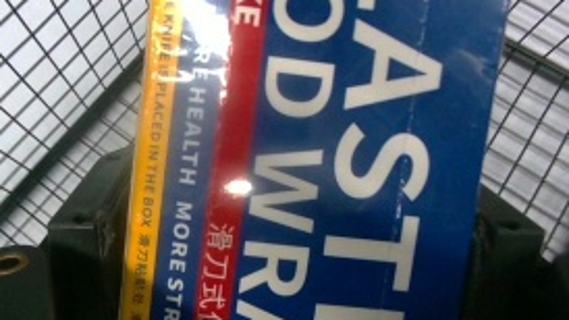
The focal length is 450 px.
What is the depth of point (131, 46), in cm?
21.3
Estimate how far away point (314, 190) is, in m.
0.057
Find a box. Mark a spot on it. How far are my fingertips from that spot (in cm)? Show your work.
Where the fingertips would meet: pixel (261, 186), depth ≈ 11.2 cm
Box: pixel (329, 11), depth ≈ 5.3 cm
Ahead = object depth − fingertip depth = 5.3 − 11.2 = -5.9 cm
Right of the fingertips ≈ 0.3 cm
Down from the fingertips ≈ -2.4 cm
Total distance = √(ahead² + right² + down²) = √((-5.9)² + 0.3² + (-2.4)²) = 6.4 cm
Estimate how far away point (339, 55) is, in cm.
5.4
